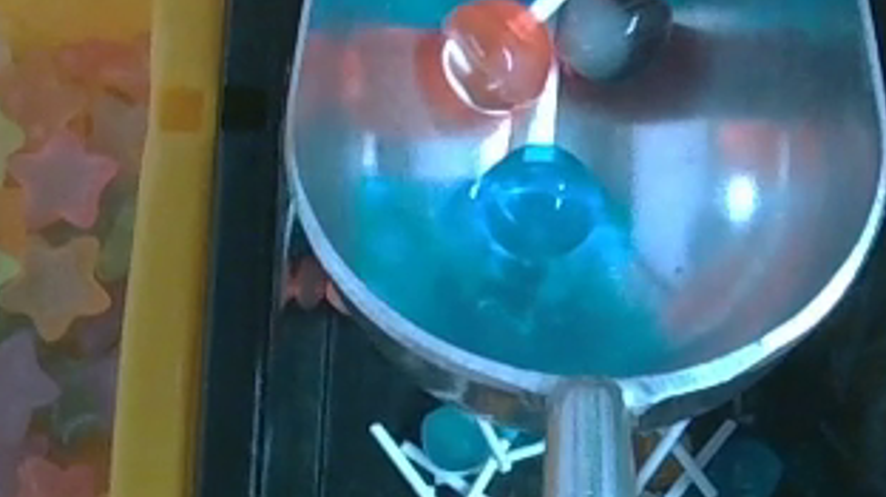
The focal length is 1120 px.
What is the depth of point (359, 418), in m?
0.236
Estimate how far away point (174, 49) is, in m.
0.170
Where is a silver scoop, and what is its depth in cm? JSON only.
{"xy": [736, 157], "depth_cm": 11.6}
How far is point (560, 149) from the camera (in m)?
0.119
